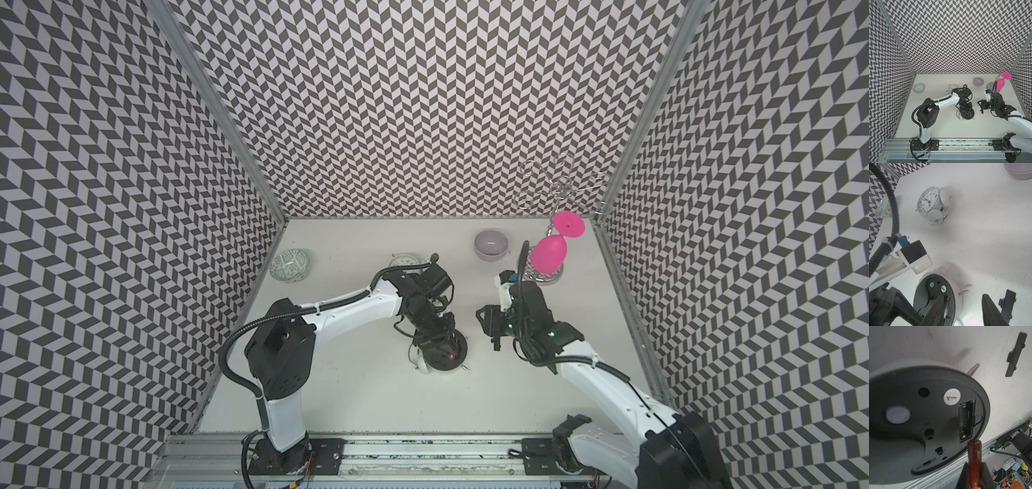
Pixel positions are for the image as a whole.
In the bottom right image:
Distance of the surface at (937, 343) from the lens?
Looks like 0.094 meters.
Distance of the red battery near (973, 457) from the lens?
Looks like 0.076 meters.
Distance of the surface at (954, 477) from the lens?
Looks like 0.309 meters.
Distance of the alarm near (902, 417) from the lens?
Looks like 0.062 meters.
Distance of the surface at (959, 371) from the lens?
Looks like 0.061 meters.
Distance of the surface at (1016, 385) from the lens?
Looks like 0.184 meters.
